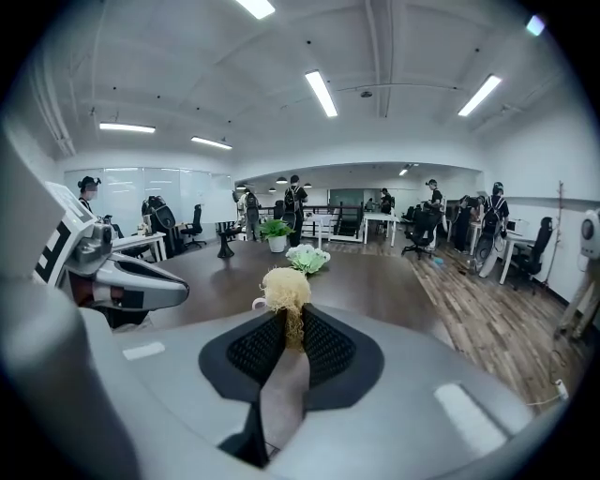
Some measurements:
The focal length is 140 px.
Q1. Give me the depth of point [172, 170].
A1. 3.05 m, roughly.

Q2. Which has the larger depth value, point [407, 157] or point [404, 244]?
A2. Point [404, 244] is deeper.

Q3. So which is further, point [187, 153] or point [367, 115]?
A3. The more distant is point [187, 153].

